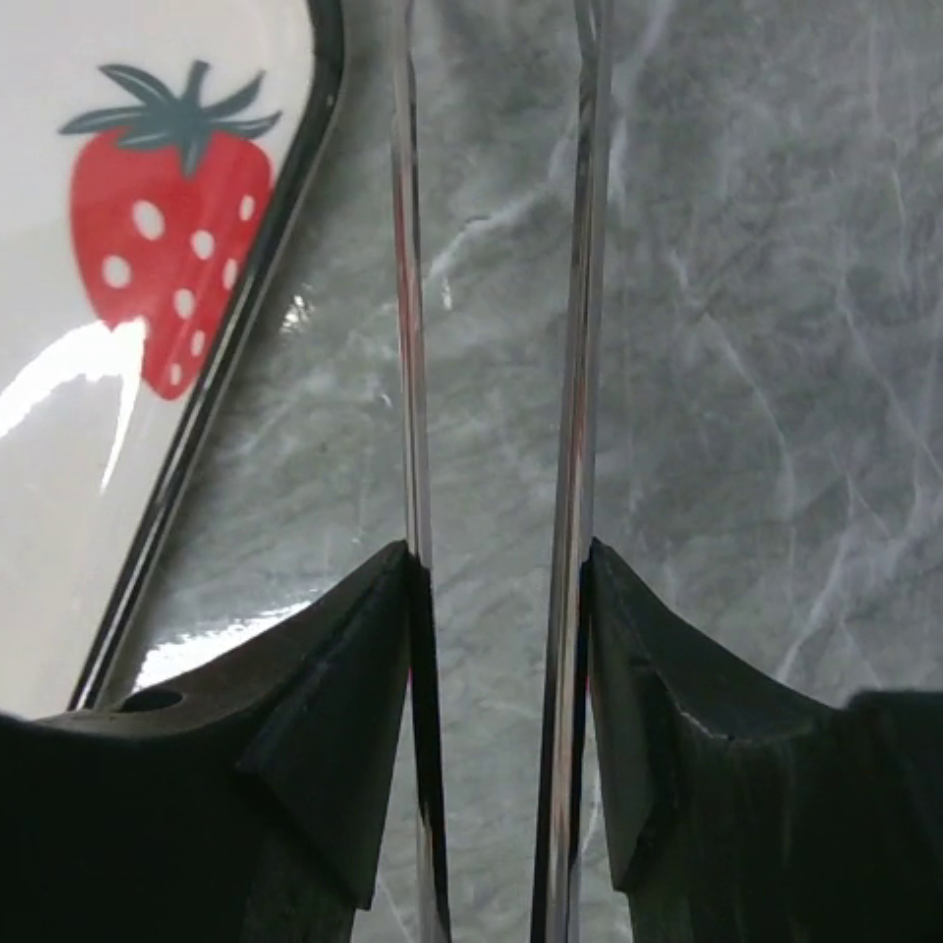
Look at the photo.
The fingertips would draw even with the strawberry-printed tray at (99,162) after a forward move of 10.8 cm.
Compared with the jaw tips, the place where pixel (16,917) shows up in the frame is lower.
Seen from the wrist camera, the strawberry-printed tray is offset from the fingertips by 10.8 cm to the left.
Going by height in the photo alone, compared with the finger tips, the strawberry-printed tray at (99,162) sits higher.
